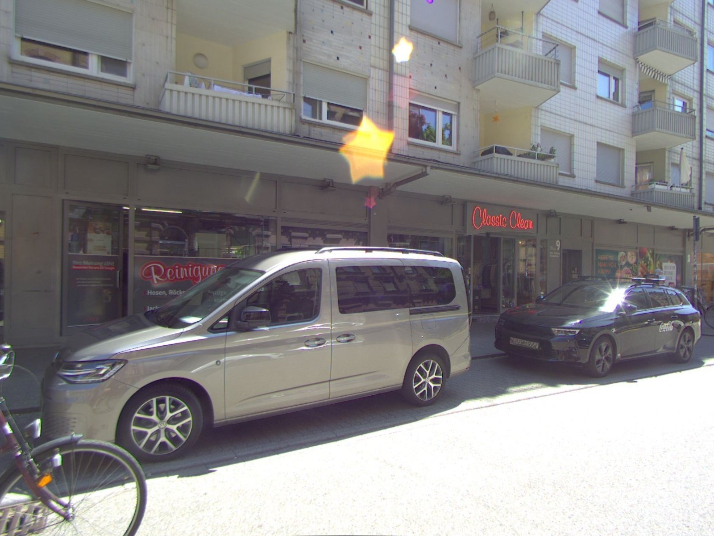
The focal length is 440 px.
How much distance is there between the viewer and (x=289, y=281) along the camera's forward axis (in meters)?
4.32

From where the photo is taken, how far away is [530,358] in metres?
8.03

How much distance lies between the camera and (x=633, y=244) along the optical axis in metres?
17.4

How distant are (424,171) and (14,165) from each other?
7.77 metres

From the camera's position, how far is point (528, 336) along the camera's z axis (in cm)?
758

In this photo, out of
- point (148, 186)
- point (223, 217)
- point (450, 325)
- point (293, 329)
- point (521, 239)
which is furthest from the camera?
point (521, 239)

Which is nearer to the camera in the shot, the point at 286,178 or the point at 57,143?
the point at 57,143

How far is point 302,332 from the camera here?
14.2 feet

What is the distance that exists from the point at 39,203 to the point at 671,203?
1894 cm

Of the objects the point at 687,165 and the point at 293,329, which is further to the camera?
the point at 687,165

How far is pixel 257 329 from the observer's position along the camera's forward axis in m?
4.06

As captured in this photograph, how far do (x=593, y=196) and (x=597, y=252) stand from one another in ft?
12.7

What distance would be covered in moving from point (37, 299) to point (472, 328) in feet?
23.6

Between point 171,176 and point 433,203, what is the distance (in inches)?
265

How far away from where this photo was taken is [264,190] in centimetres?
960

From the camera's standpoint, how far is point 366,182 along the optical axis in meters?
10.8

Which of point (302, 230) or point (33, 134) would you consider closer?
point (33, 134)

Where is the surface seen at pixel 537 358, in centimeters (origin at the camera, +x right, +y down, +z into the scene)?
(324, 157, 795)

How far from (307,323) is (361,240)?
7.57m

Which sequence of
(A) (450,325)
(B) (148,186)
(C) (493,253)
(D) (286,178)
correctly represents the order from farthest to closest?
(C) (493,253), (D) (286,178), (B) (148,186), (A) (450,325)

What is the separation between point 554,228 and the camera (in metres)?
14.8

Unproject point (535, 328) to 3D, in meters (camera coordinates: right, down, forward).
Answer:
(3.02, 0.99, 7.50)

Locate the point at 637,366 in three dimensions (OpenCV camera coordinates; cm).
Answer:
(487, 163, 771)
